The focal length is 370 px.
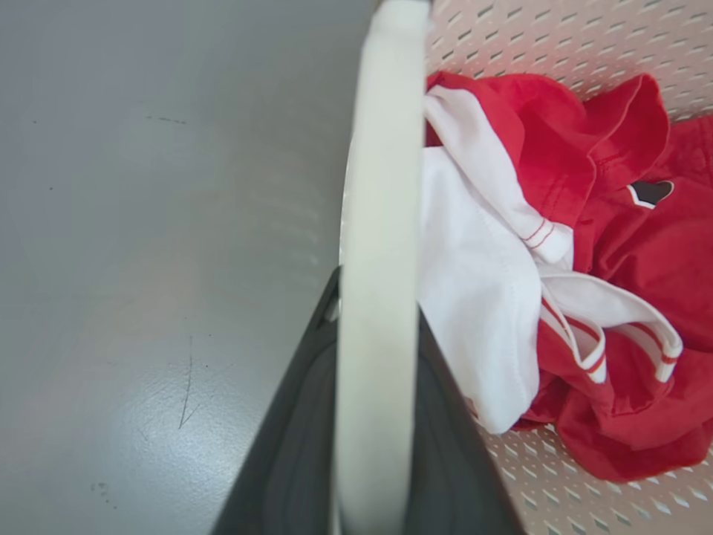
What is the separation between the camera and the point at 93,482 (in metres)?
0.198

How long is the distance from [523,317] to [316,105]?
15.6 cm

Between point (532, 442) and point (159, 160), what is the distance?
24.5cm

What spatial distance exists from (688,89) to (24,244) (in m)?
0.349

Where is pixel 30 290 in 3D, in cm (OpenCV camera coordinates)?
(-17.3, 1.3, 18.6)

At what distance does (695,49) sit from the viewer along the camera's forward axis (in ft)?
0.482

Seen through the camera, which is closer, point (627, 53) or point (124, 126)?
point (627, 53)

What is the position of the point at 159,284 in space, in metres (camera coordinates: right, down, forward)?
(-0.108, 0.009, 0.197)

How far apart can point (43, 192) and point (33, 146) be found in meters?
0.025

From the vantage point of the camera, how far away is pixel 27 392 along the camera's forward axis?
0.621 ft

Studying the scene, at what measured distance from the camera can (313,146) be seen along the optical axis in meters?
0.206

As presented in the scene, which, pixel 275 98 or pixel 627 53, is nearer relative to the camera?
pixel 627 53

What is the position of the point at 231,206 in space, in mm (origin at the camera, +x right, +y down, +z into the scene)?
(-70, -35, 202)

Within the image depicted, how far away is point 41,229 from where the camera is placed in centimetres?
18.6

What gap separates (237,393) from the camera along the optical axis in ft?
0.681

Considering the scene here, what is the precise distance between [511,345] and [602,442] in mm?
82

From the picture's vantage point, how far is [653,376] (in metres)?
0.147

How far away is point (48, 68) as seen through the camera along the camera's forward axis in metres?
0.182

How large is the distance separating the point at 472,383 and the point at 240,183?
0.156 m

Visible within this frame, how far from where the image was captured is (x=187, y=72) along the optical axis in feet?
0.633
